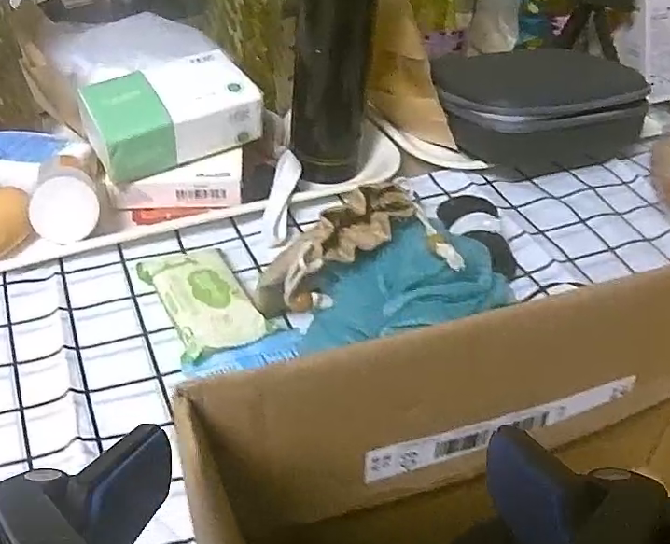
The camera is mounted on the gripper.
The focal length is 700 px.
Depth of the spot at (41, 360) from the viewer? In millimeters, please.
It's roughly 424 mm from the lens.
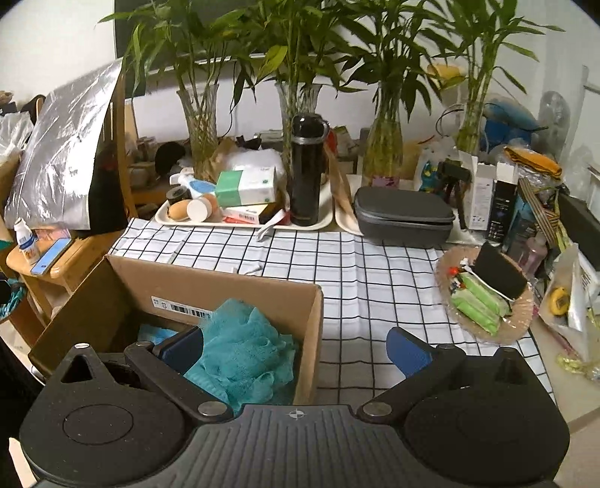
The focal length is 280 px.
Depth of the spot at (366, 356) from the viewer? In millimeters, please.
It's roughly 373 mm from the lens.
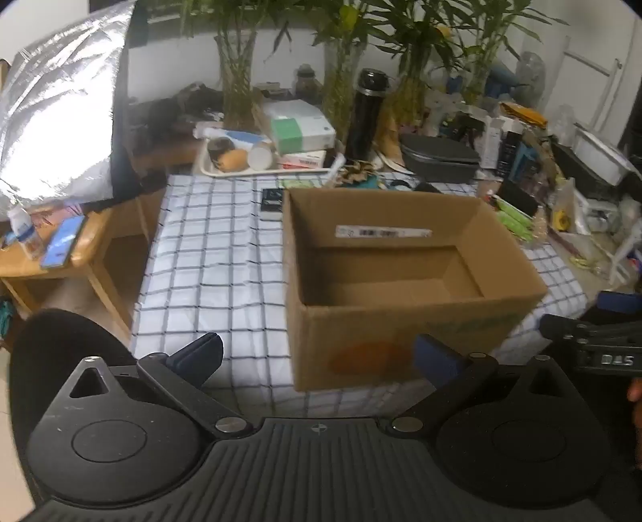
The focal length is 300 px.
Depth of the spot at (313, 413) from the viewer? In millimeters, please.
It's roughly 385 mm from the lens.
